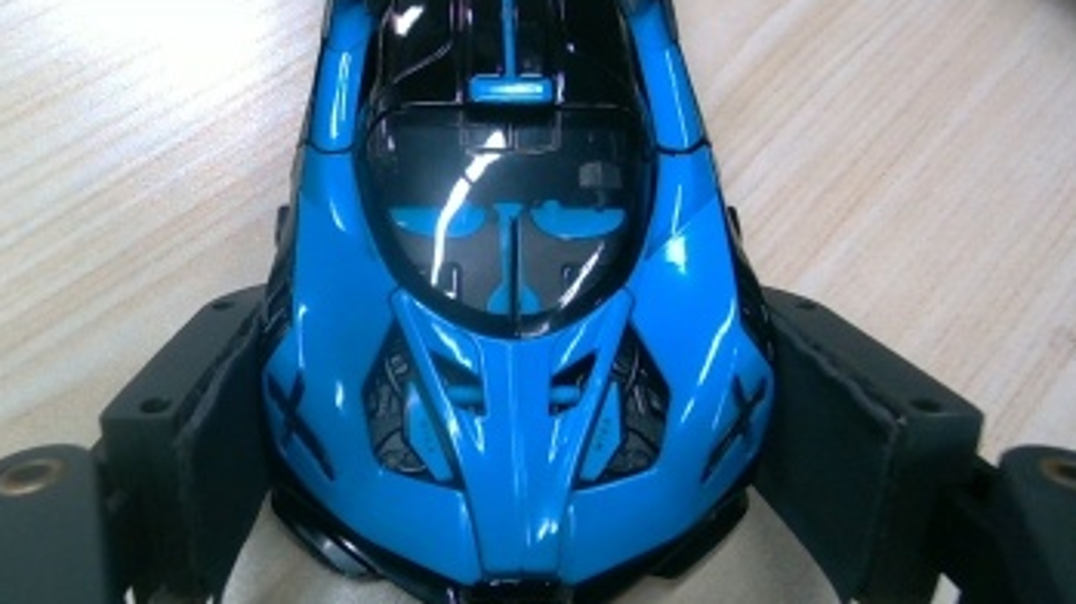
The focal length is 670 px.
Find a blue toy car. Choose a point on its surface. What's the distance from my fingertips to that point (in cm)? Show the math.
Where the fingertips would meet: pixel (498, 331), depth ≈ 11.4 cm
Blue toy car: pixel (516, 349), depth ≈ 7.9 cm
Ahead = object depth - fingertip depth = 7.9 - 11.4 = -3.5 cm
Right of the fingertips ≈ -0.1 cm
Down from the fingertips ≈ 0.0 cm
Total distance = sqrt(ahead^2 + right^2 + down^2) = sqrt((-3.5)^2 + (-0.1)^2 + 0.0^2) = 3.5 cm
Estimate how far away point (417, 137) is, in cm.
8.7
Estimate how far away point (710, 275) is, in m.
0.082
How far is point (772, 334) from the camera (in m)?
0.080
